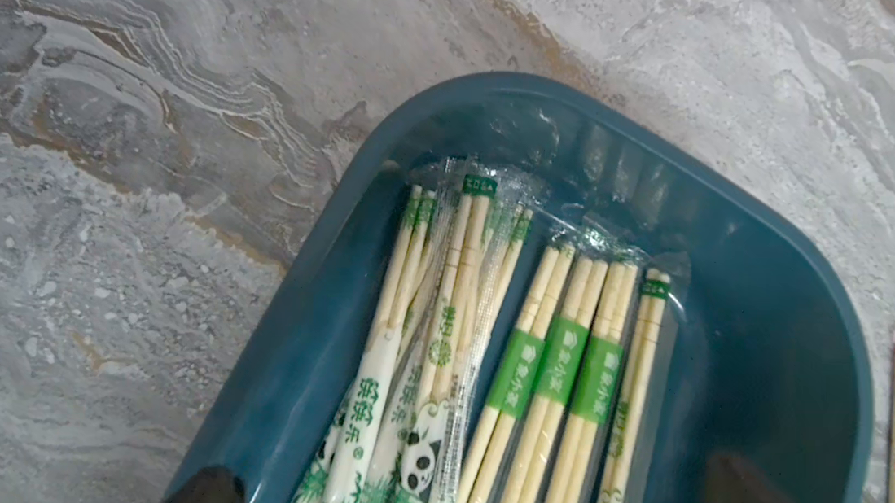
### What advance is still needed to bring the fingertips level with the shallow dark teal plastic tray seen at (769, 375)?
72 millimeters.

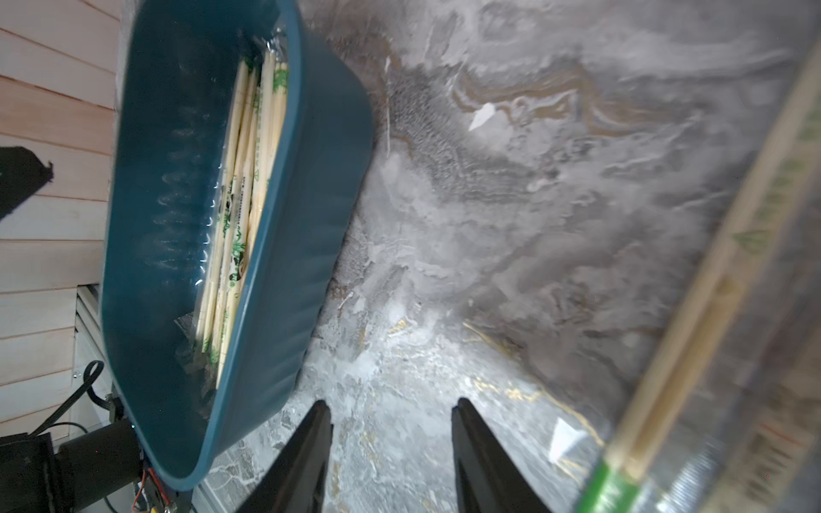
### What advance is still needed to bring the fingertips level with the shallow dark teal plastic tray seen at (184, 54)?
148 millimeters.

